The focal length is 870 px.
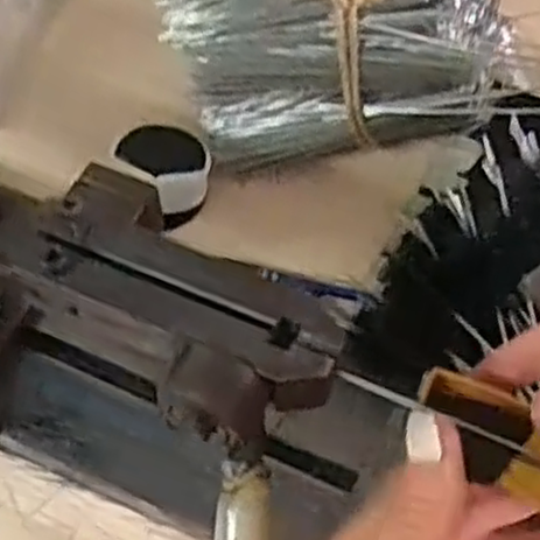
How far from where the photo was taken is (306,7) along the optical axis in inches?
18.38

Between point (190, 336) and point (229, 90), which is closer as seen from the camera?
point (190, 336)

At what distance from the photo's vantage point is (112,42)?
1.911 feet

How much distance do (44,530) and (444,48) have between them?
1.029 feet

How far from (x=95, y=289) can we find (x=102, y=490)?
0.160 metres

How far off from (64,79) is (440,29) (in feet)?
0.797

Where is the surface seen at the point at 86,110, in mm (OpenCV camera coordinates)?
(-116, -100, 567)

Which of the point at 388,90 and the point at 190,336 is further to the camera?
the point at 388,90

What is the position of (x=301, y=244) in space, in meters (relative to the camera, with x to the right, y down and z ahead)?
(0.018, -0.014, 0.504)

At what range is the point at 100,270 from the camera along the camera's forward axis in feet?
0.945

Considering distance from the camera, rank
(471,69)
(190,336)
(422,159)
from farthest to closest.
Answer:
(422,159) → (471,69) → (190,336)

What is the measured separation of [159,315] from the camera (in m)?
0.285

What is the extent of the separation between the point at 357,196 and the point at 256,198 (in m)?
0.059

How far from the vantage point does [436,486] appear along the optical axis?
0.241 metres

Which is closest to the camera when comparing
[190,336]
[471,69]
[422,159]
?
[190,336]

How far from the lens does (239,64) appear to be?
48.6cm

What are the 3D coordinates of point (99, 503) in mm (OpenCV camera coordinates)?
(-84, 115, 417)

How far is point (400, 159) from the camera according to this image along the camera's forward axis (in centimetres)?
51.2

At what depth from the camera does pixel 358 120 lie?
1.546 ft

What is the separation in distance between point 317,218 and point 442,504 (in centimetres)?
28.2

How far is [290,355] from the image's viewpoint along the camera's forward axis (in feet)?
0.907

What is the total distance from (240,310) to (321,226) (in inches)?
8.92

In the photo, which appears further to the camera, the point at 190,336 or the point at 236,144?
the point at 236,144
